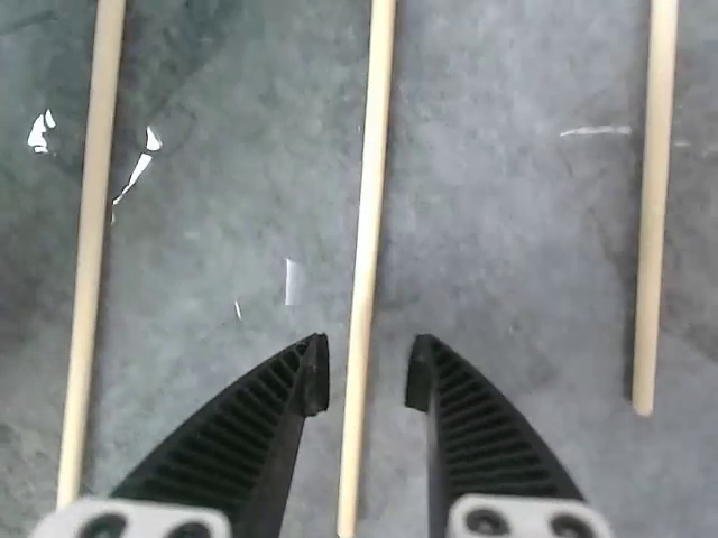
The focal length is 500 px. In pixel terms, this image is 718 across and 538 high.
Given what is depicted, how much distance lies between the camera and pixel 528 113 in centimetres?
13.6

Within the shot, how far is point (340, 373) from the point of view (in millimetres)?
155

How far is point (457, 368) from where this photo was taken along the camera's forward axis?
0.379ft

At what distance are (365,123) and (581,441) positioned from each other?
0.396 feet

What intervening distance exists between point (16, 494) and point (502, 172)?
0.604ft

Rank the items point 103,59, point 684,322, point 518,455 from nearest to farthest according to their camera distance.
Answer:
1. point 518,455
2. point 103,59
3. point 684,322

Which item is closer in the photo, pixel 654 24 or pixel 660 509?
pixel 654 24

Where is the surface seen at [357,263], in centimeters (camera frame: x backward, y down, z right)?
(-14.4, -0.2, -0.4)

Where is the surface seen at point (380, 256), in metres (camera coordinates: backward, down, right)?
(-0.145, -0.004, 0.003)

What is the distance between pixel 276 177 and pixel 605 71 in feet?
0.300

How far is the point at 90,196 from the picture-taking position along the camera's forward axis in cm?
13.7

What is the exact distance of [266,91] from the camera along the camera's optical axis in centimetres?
13.2

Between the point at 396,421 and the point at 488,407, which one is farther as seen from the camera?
the point at 396,421

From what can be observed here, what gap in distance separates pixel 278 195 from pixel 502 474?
91 mm

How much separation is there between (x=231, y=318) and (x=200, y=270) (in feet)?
0.055

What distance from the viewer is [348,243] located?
0.144 m

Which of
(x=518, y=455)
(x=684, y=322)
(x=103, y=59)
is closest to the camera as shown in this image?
(x=518, y=455)

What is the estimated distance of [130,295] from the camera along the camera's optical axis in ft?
0.481

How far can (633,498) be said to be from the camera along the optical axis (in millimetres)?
171

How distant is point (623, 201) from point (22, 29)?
0.165 meters

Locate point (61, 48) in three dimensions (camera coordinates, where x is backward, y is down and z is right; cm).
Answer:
(-12.8, -5.6, -7.9)

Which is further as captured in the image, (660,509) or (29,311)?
(660,509)

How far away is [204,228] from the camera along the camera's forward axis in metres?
0.142
